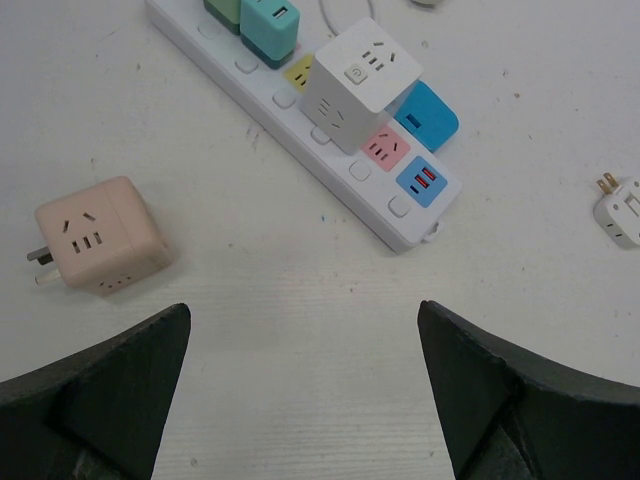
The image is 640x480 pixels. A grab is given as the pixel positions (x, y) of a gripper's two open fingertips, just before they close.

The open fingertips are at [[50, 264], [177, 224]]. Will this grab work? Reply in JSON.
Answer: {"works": true}

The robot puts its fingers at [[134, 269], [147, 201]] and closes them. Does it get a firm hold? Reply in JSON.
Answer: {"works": false, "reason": "too_narrow"}

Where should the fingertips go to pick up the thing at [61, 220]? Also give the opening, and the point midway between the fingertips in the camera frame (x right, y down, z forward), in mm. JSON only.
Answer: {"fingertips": [[51, 267], [170, 215]], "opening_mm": 81, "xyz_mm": [-143, -2, 260]}

